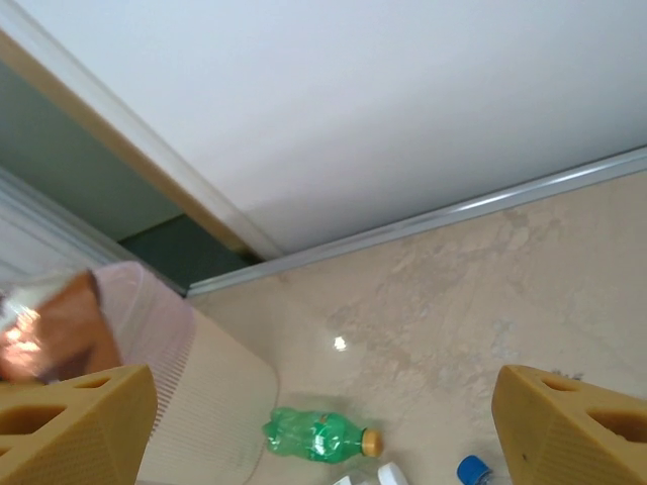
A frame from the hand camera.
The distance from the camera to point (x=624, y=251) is 483 mm.
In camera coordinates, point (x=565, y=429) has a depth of 68 mm.
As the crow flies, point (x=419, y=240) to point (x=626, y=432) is 620 mm.
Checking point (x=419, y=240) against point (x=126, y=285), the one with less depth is point (x=126, y=285).
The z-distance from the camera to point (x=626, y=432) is 71 mm.
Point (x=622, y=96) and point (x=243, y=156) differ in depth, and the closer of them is point (x=622, y=96).
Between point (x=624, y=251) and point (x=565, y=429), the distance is 530 mm.
